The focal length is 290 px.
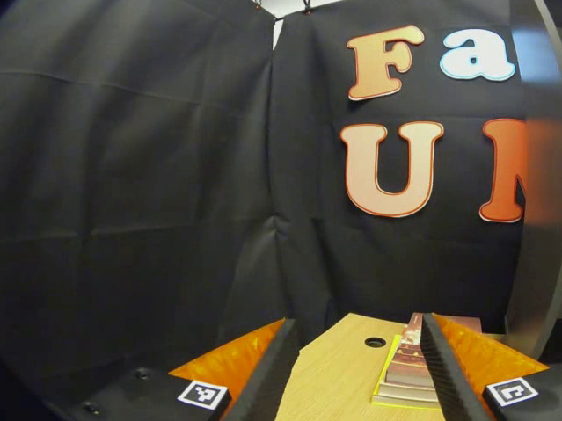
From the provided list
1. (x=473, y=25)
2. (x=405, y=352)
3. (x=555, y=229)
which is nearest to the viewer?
(x=555, y=229)

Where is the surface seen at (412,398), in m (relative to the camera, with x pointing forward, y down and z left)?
(0.360, 0.397, -0.201)

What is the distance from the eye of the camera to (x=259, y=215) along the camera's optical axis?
939 millimetres

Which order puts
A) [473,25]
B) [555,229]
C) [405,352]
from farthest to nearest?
1. [473,25]
2. [405,352]
3. [555,229]

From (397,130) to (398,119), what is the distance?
3.7 cm

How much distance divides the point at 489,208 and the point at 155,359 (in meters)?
1.046

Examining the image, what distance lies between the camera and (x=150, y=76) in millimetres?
613

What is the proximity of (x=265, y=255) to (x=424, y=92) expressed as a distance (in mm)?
762

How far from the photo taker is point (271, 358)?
109 millimetres

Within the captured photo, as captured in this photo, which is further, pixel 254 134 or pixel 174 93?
pixel 254 134

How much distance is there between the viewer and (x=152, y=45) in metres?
0.581

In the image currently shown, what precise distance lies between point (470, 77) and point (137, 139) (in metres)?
0.910

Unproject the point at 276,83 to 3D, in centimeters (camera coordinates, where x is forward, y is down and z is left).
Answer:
(94.2, -52.1, 4.0)

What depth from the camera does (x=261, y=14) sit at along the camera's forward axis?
0.853m

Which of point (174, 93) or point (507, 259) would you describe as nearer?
point (507, 259)

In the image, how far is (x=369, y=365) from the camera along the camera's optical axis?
54.6 cm

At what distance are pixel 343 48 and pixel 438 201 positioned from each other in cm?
69.1

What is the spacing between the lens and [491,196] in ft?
1.839

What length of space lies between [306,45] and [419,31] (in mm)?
433

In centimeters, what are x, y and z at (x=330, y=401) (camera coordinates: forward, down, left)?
(42.7, 42.6, -6.1)

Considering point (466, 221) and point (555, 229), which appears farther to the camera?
point (466, 221)

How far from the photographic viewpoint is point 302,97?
3.013 feet

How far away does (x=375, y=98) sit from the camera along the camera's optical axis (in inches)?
30.03
